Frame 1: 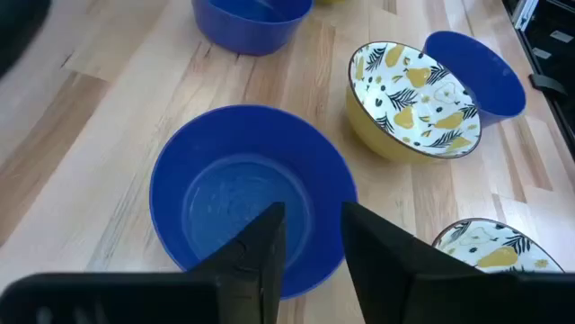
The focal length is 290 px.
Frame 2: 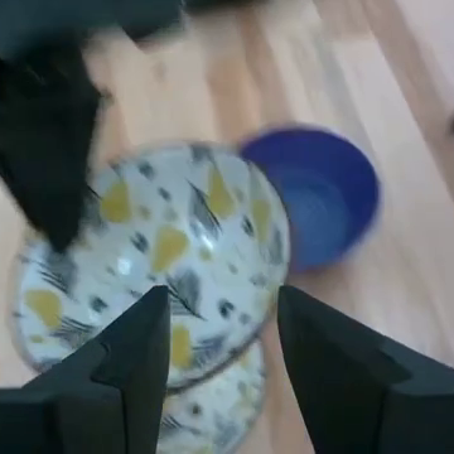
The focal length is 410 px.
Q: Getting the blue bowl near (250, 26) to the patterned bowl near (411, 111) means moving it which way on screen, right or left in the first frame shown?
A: right
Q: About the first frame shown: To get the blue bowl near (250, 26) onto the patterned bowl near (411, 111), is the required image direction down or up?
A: down
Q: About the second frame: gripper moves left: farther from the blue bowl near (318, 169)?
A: Yes.
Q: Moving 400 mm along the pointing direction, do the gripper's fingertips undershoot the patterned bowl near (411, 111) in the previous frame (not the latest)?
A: No.
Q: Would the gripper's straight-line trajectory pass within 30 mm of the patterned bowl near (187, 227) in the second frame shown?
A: Yes.
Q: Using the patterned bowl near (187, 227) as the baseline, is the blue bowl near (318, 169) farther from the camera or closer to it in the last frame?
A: farther
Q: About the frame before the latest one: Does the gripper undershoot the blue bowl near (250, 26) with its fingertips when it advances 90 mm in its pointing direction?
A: Yes.
